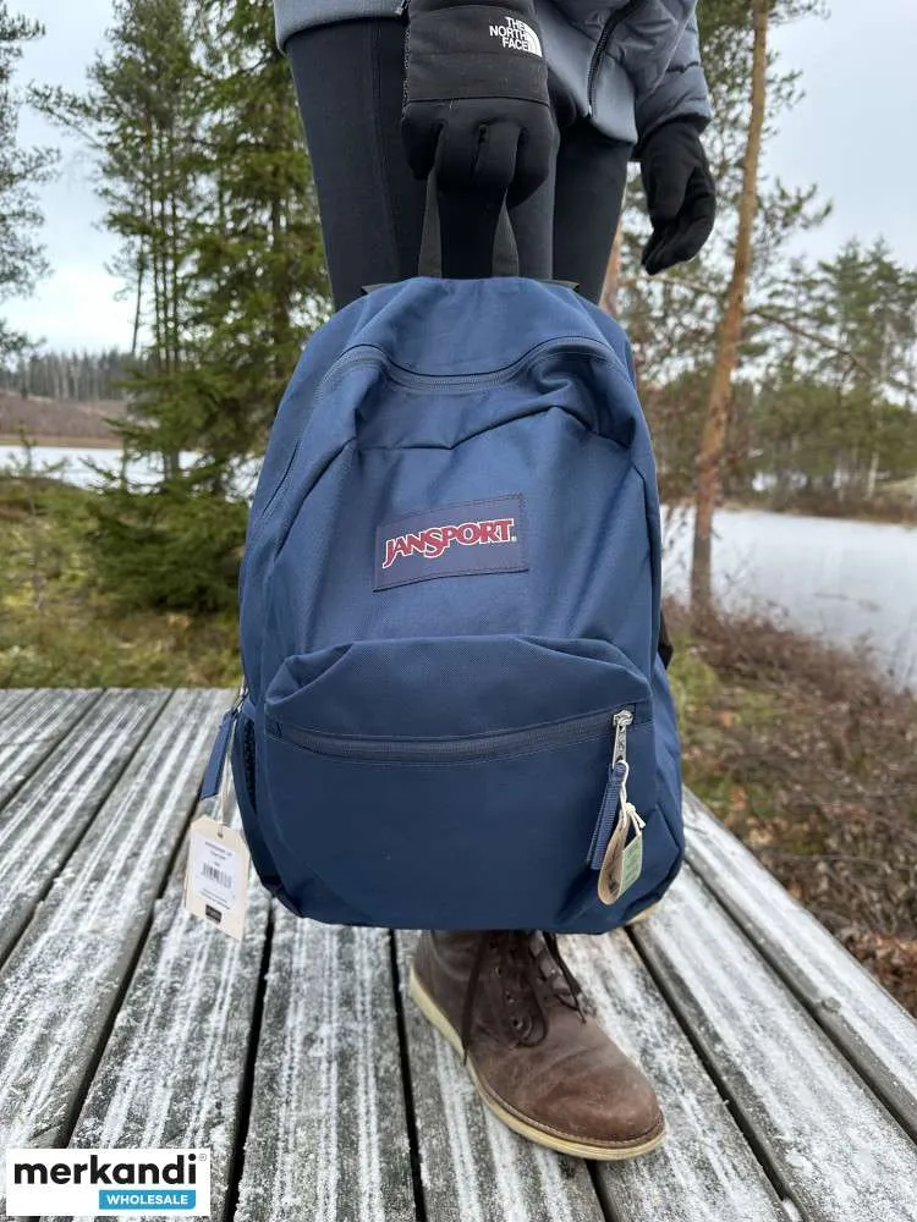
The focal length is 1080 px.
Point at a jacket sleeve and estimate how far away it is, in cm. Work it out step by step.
Position in the image: (669, 84)
Opposite edges: (638, 149), (695, 14)
Size in the image = √((695 - 638)² + (149 - 14)²) = 147 px
Physical size ≈ 14.4 cm
Distance = focal length · physical size / size in the image = 1080 · 14.4 / 147 = 105.8 cm
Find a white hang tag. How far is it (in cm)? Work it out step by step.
Position in the image: (622, 853)
Opposite edges: (611, 903), (625, 783)
Size in the image = √((625 - 611)² + (903 - 783)²) = 121 px
Physical size ≈ 7.5 cm
Distance = focal length · physical size / size in the image = 1080 · 7.5 / 121 = 66.9 cm
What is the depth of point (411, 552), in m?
0.687
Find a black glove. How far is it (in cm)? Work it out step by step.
Position in the image: (676, 194)
Opposite edges: (675, 263), (677, 119)
Size in the image = √((677 - 675)² + (263 - 119)²) = 144 px
Physical size ≈ 14.4 cm
Distance = focal length · physical size / size in the image = 1080 · 14.4 / 144 = 108.0 cm
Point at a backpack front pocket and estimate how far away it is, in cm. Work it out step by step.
Position in the image: (452, 772)
Opposite edges: (269, 794), (651, 750)
Size in the image = √((651 - 269)² + (794 - 750)²) = 385 px
Physical size ≈ 23.4 cm
Distance = focal length · physical size / size in the image = 1080 · 23.4 / 385 = 65.6 cm
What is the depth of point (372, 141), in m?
0.829
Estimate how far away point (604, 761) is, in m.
0.668
